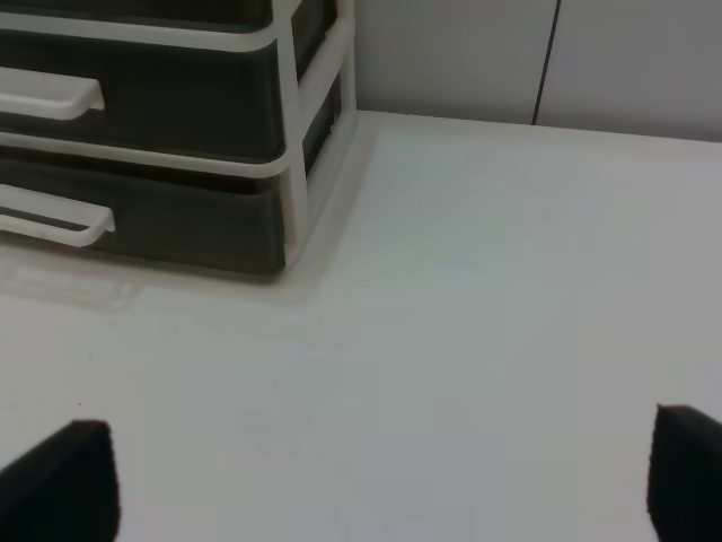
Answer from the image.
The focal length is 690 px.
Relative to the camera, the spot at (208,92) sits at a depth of 42.9 centimeters.
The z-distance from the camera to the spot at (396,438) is 42.9 centimeters.
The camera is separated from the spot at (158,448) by 42.2 centimeters.
